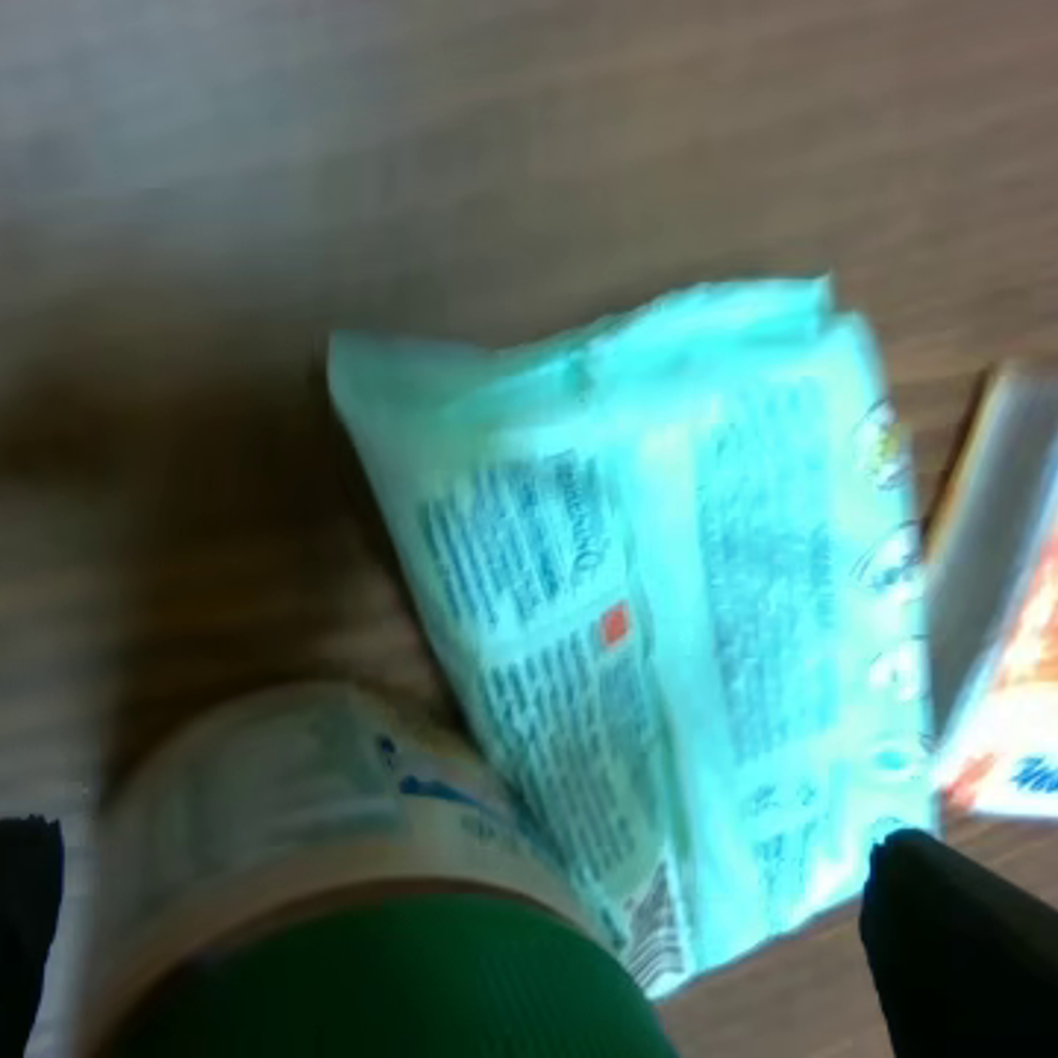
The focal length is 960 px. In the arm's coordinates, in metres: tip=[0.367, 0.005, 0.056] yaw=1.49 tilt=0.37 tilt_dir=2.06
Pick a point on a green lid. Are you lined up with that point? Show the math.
Green lid: at (459, 974)
Spot straight below the gripper: (453, 852)
Offset right in the picture ~ -0.004 m
Offset up in the picture ~ -0.004 m
Picture right, in the arm's axes = (cos(yaw), sin(yaw)) = (cos(1.49), sin(1.49)) = (0.081, 0.997)
Picture up, in the arm's axes = (-sin(yaw), cos(yaw)) = (-0.997, 0.081)
Move = offset right * picture right + offset up * picture up = -0.004 * (0.081, 0.997) + (-0.004) * (-0.997, 0.081) = (0.004, -0.004) m
New position = tip + move = (0.367, 0.005) + (0.004, -0.004) = (0.371, 0.001) m
Length of the move = sqrt(0.004**2 + (-0.004)**2) = 0.006 m
Lined up (within 0.02 m)? 0.006 < 0.02, so yes
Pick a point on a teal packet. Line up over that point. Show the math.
Teal packet: at (642, 483)
Spot straight below the gripper: (453, 852)
Offset right in the picture ~ 0.036 m
Offset up in the picture ~ 0.032 m
Picture right, in the arm's axes = (cos(yaw), sin(yaw)) = (cos(1.49), sin(1.49)) = (0.081, 0.997)
Picture up, in the arm's axes = (-sin(yaw), cos(yaw)) = (-0.997, 0.081)
Move = offset right * picture right + offset up * picture up = 0.036 * (0.081, 0.997) + 0.032 * (-0.997, 0.081) = (-0.029, 0.038) m
New position = tip + move = (0.367, 0.005) + (-0.029, 0.038) = (0.338, 0.043) m
Length of the move = sqrt((-0.029)**2 + 0.038**2) = 0.048 m
Already lined up (within 0.02 m)? 0.048 >= 0.02, so no
